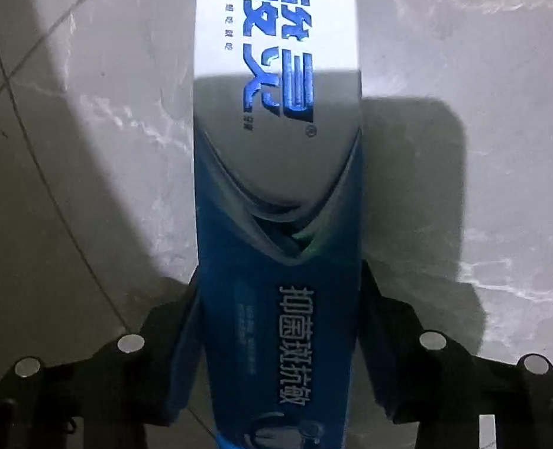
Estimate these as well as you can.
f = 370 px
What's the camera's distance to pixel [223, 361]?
11.7 cm
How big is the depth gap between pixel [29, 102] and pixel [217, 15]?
3.5 cm
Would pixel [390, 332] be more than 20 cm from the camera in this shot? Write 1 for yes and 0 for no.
0
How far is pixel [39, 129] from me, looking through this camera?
13.5 cm
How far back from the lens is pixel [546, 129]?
11.5 cm
